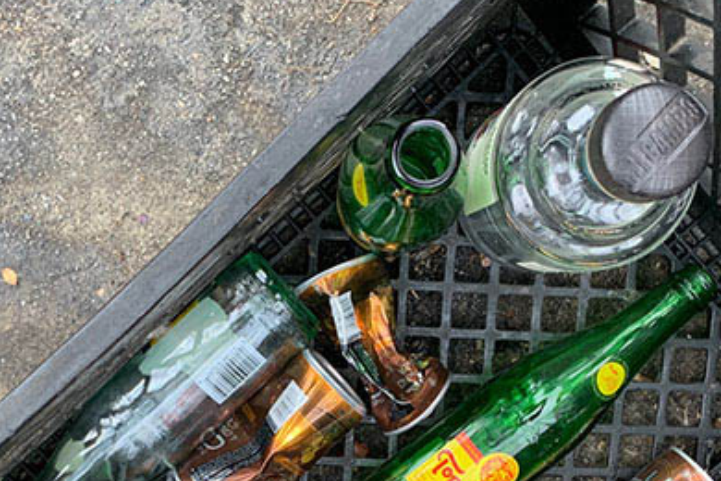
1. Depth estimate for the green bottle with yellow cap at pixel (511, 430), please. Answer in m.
Roughly 0.719 m.
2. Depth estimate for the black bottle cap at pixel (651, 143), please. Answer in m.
Roughly 0.500 m.
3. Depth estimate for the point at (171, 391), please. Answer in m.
Roughly 0.651 m.
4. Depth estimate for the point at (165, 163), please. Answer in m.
Roughly 0.914 m.
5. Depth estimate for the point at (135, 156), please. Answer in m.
Roughly 0.912 m.
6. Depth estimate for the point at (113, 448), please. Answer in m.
Roughly 0.678 m.
